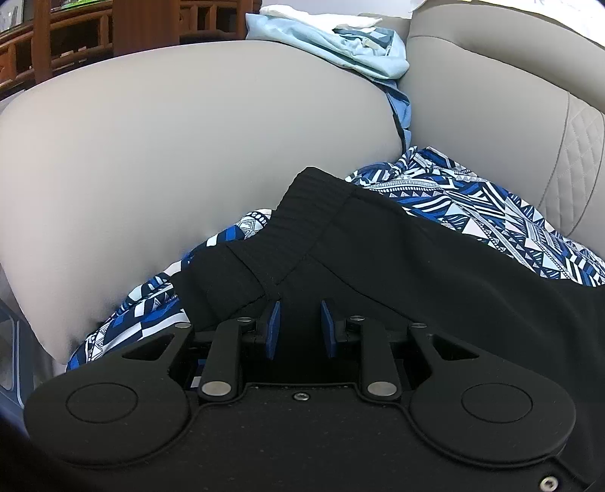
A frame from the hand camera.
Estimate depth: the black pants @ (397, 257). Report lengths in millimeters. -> ~179 mm
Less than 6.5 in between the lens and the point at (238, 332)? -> Yep
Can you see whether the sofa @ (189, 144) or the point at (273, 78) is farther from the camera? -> The point at (273, 78)
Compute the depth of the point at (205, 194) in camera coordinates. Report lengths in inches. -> ~8.3 in
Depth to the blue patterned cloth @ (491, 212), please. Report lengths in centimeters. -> ~30.2 cm
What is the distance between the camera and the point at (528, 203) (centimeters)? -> ~34.0 cm
